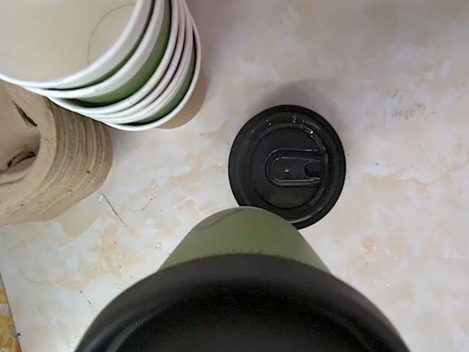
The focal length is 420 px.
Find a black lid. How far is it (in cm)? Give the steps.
Location: (286, 152)
Opposite edges: (235, 140), (342, 185)
Span in pixels = √((342 − 235)² + (185 − 140)²) = 116 px
Real span ≈ 8.9 cm
Distance = focal length × real span / span in pixels = 420 × 8.9 / 116 = 32.2 cm
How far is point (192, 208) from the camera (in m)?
0.37
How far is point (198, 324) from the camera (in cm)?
8.3
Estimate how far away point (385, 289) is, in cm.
35.6
